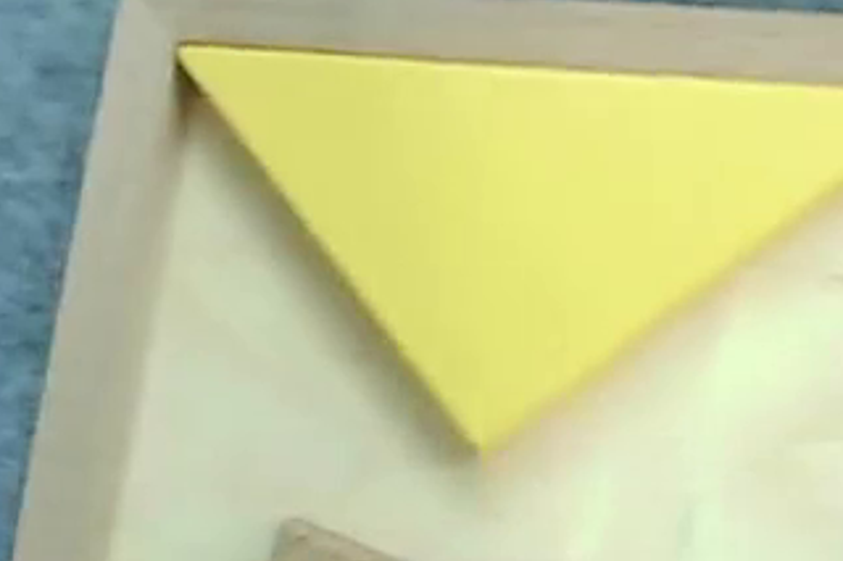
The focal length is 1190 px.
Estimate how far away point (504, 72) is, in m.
0.149
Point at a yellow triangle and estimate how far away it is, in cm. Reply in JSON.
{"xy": [536, 235], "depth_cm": 14.5}
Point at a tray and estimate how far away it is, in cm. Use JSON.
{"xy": [85, 420], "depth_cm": 15.7}
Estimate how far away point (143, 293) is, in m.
0.161
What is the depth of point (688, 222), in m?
0.140
